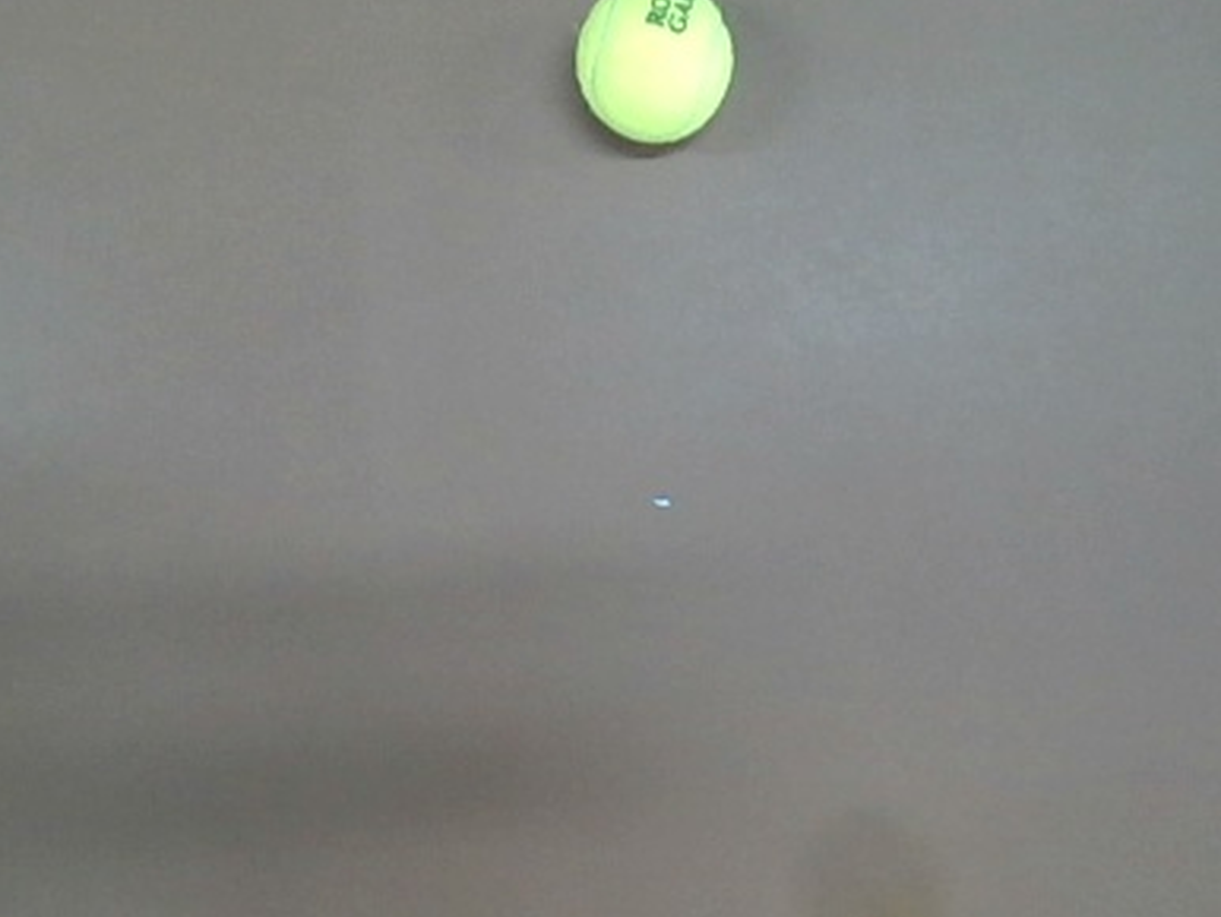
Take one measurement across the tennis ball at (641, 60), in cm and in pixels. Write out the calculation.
True size ≈ 6.7 cm
Opposite edges: (577, 60), (732, 60)
Size in pixels = 732 − 577 = 155 px
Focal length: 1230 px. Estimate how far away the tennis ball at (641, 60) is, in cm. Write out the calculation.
Distance from the camera = focal length × true size / size in pixels = 1230 × 6.7 / 155 = 53.2 cm
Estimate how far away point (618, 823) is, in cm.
63.3
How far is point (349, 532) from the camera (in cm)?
60.9
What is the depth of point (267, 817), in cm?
63.7
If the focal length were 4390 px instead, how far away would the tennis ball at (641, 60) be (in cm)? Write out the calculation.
Distance from the camera = focal length × true size / size in pixels = 4390 × 6.7 / 155 = 189.8 cm
